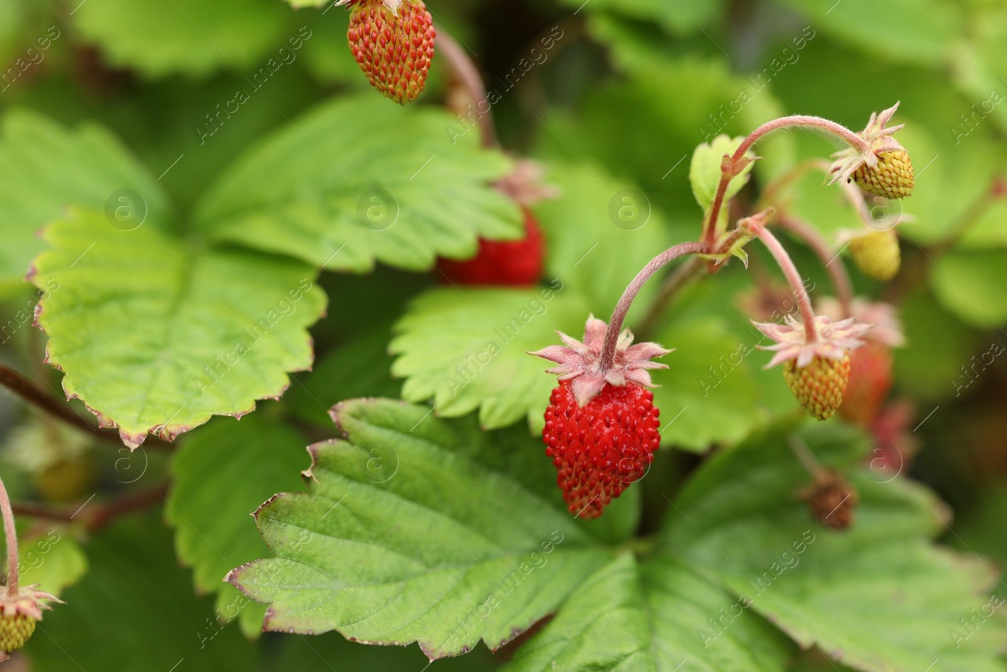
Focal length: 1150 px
(1) Measure the straight-line distance from the ripe red strawberry located at <601, 418> to the unripe green strawberry located at <819, 384>.
Solution: approximately 2.3cm
(2) Between the background leaf located at <415, 539> and the spot at pixel <809, 531>, what's closest to the camera?
Solution: the background leaf located at <415, 539>
(3) Let me know the depth of the unripe green strawberry located at <819, 384>.
Solution: approximately 12.0cm
(4) What depth would a depth sensor at the camera report for the ripe red strawberry located at <601, 418>?
Solution: approximately 12.1cm
(5) How far is the spot at pixel <312, 191> from me, looking through this camera?
Solution: approximately 16.0cm
(6) How much distance separates the camera from the spot at pixel <532, 393>?
Solution: approximately 14.0cm
